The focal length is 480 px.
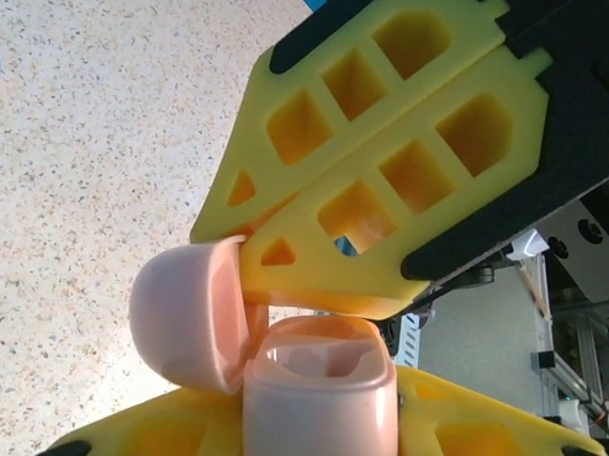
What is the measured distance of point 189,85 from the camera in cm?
40.2

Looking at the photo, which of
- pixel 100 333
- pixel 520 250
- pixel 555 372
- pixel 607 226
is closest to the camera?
pixel 607 226

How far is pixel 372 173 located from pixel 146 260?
0.924 feet

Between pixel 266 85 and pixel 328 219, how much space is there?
0.026 m

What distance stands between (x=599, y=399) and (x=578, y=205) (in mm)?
1060

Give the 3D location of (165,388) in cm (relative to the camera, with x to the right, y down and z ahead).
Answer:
(-9.0, 10.5, 31.7)

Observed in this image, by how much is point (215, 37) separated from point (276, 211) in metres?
0.406

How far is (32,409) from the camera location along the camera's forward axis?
25.9 centimetres

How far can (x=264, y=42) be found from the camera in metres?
0.495

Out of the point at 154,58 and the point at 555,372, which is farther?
the point at 555,372

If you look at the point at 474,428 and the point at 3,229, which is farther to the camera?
the point at 3,229

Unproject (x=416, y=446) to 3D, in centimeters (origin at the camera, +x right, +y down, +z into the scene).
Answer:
(1.4, 2.8, 6.1)

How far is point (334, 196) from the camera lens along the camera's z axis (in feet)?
0.259

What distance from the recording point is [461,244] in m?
0.071

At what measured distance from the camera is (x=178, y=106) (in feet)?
1.272

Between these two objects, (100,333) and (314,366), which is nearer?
(314,366)

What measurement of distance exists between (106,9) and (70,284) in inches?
8.35

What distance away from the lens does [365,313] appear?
3.23 inches

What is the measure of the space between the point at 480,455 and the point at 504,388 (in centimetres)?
71.5

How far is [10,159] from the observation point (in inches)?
11.16

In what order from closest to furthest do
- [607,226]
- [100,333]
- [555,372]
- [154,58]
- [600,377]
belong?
[607,226]
[100,333]
[154,58]
[555,372]
[600,377]

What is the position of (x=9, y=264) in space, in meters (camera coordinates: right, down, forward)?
(-0.164, 0.020, 0.269)

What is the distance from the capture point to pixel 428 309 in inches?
22.77
